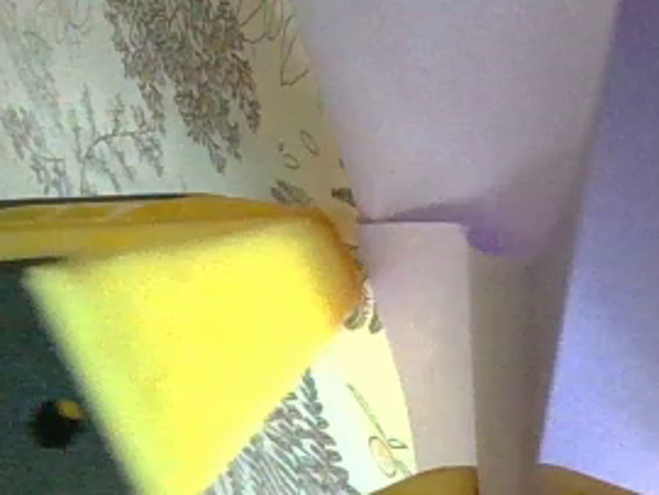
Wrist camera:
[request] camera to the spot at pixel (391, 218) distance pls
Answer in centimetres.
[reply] 13.5 centimetres
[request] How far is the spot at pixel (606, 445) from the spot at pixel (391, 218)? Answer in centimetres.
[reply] 4.5 centimetres
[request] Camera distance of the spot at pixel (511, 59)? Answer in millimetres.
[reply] 97 millimetres
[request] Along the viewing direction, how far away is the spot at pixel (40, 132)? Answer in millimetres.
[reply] 360 millimetres
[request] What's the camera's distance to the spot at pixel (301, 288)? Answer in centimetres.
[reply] 13.3 centimetres
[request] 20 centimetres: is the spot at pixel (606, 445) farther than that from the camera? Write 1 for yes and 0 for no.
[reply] 0
